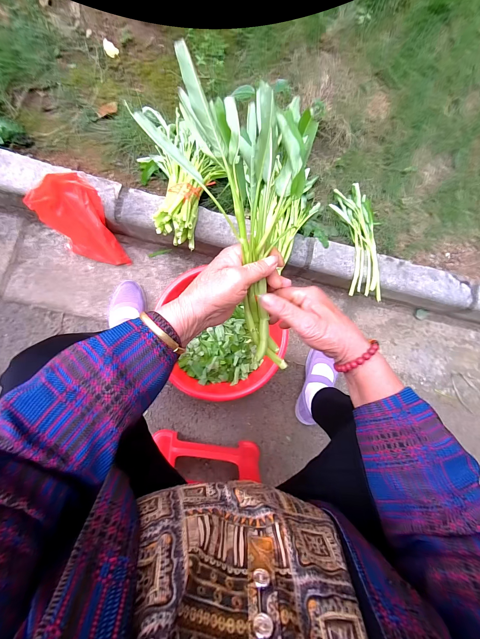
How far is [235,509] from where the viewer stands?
0.23 metres

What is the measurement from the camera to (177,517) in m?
0.21

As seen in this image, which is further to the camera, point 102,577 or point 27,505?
point 27,505

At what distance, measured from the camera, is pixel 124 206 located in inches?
26.01

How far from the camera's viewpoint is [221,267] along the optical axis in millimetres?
278

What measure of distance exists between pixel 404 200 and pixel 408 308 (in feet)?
1.14

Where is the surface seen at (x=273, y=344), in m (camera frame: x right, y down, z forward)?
(0.046, 0.035, 0.364)

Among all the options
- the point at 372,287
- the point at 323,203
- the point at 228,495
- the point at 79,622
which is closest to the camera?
the point at 79,622

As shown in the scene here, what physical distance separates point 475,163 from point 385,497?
3.785 ft

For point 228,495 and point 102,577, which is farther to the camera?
point 228,495

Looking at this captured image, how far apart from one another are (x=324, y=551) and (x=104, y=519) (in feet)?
0.56

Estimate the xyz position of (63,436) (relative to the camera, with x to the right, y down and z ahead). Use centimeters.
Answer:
(-15.4, 10.2, 22.6)

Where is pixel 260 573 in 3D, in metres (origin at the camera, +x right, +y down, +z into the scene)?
(0.015, 0.184, 0.186)

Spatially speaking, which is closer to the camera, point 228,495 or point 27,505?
point 27,505

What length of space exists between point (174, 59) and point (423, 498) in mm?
1145

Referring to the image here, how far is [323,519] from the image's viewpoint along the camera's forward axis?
0.793ft

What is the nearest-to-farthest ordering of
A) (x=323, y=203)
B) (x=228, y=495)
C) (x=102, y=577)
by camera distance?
(x=102, y=577) < (x=228, y=495) < (x=323, y=203)

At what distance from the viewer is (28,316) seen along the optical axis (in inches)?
28.40

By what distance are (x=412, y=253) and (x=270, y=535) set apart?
2.847ft

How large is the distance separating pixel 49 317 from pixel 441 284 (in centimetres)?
113.4

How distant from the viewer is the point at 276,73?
817 millimetres

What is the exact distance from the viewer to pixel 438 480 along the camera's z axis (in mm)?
253

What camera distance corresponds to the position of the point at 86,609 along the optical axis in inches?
5.32
